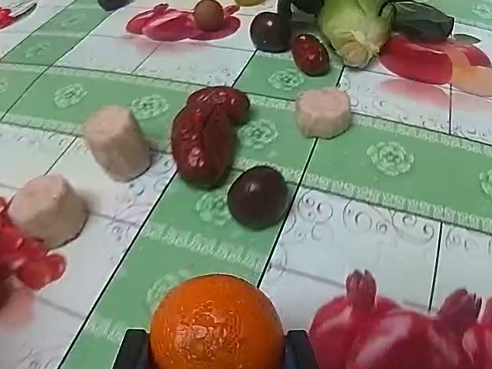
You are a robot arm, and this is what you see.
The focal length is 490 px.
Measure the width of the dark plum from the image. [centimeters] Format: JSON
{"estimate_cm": 2.6}
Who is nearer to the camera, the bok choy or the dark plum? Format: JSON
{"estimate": "dark plum"}
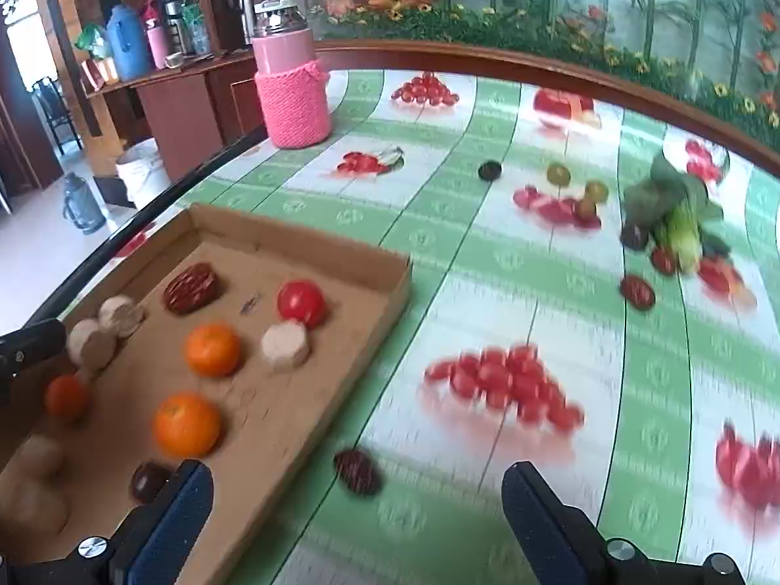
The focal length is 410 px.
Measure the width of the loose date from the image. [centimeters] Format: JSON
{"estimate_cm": 1.9}
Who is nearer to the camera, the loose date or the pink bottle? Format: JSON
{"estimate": "loose date"}
